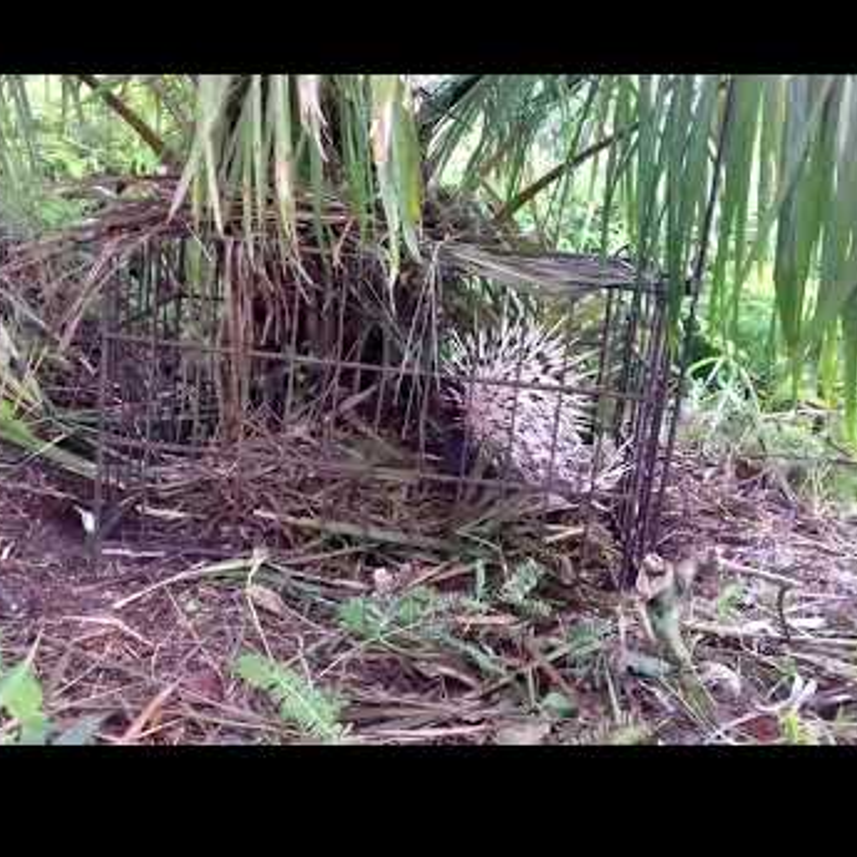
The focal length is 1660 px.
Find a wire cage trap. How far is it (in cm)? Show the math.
Pixel: (388, 378)
Edges: (105, 358), (666, 393)
Size in pixels = √((666 - 105)² + (393 - 358)²) = 562 px
True size ≈ 104.2 cm
Depth = focal length · true size / size in pixels = 1660 · 104.2 / 562 = 307.8 cm
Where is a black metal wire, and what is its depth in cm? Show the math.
Pixel: (686, 336)
Edges: (627, 584), (731, 78)
Size in pixels = √((731 - 627)² + (584 - 78)²) = 517 px
True size ≈ 86.6 cm
Depth = focal length · true size / size in pixels = 1660 · 86.6 / 517 = 278.1 cm
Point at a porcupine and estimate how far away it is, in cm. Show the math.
Pixel: (530, 411)
Edges: (455, 334), (607, 493)
Size in pixels = √((607 - 455)² + (493 - 334)²) = 220 px
True size ≈ 40.4 cm
Depth = focal length · true size / size in pixels = 1660 · 40.4 / 220 = 304.8 cm
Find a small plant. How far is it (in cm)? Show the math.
Pixel: (294, 696)
Edges: (239, 657), (344, 734)
Size in pixels = √((344 - 239)² + (734 - 657)²) = 130 px
True size ≈ 19.7 cm
Depth = focal length · true size / size in pixels = 1660 · 19.7 / 130 = 251.6 cm
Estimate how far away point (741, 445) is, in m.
3.761
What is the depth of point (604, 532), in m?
3.146
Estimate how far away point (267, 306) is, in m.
3.009
